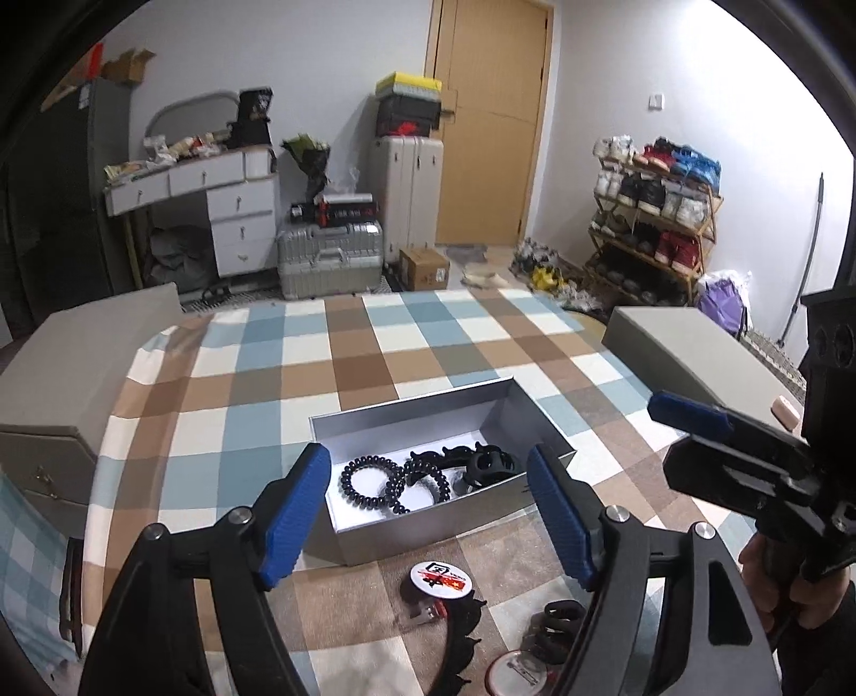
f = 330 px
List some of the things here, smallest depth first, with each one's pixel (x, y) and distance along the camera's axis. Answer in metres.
1. black coil hair tie: [395, 485], 0.247 m
2. black coil hair tie: [412, 466], 0.262 m
3. gray box: [500, 413], 0.314 m
4. silver suitcase: [314, 261], 1.314 m
5. white suitcase: [405, 176], 1.394 m
6. cardboard box: [421, 269], 1.452 m

